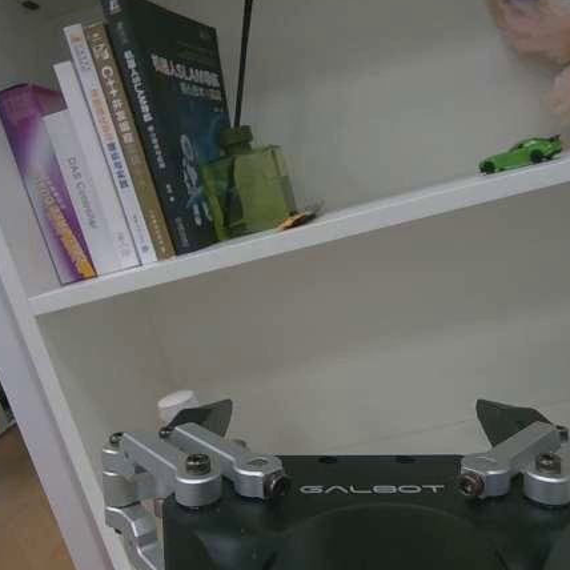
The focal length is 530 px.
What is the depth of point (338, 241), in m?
0.709
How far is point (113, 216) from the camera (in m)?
0.534
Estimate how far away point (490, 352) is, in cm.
73.1
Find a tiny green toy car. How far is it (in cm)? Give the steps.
Pixel: (534, 149)
Opposite edges: (481, 163), (561, 144)
Size in the image = sqrt((561 - 481)**2 + (163 - 144)**2) = 82 px
Physical size ~ 7.7 cm
Depth = focal length * physical size / size in the image = 530 * 7.7 / 82 = 49.8 cm
